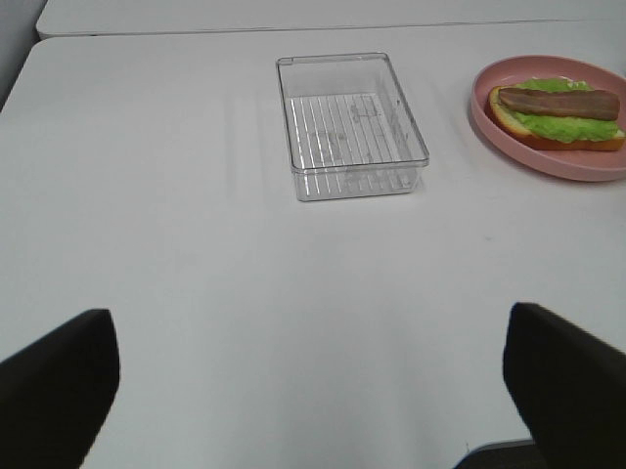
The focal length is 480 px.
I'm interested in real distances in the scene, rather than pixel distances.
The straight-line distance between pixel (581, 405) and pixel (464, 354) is 0.30 m.
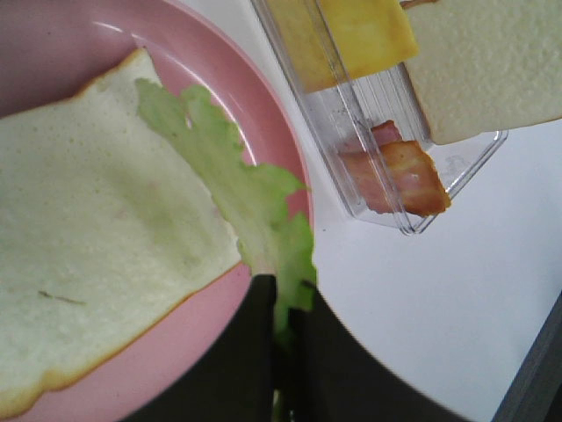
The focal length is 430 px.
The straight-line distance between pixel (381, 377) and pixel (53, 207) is 0.14 m.
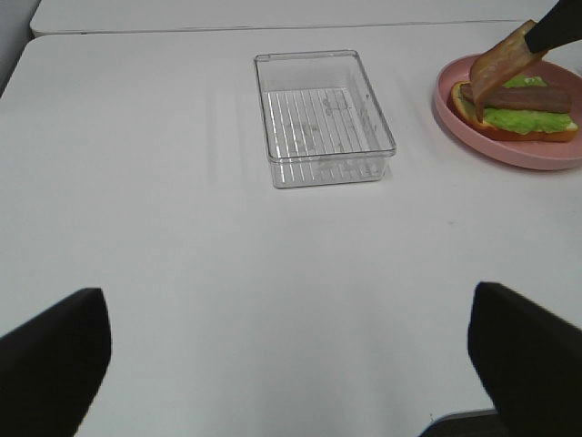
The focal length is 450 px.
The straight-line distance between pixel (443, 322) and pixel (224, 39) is 0.50 m.
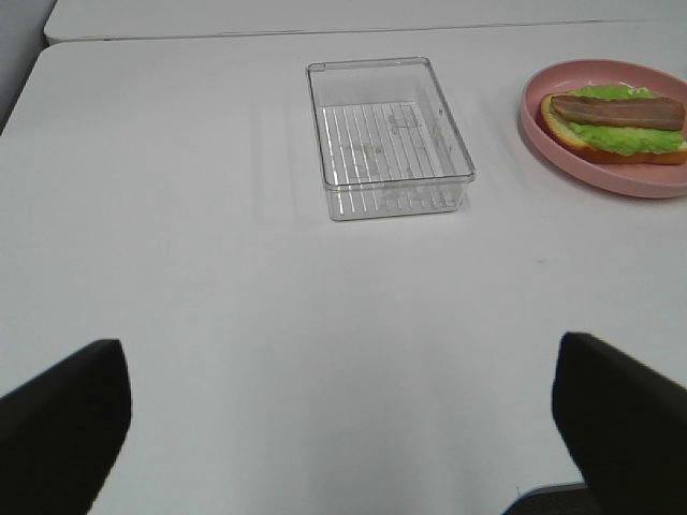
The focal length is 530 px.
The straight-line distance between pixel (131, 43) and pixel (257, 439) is 0.54 m.
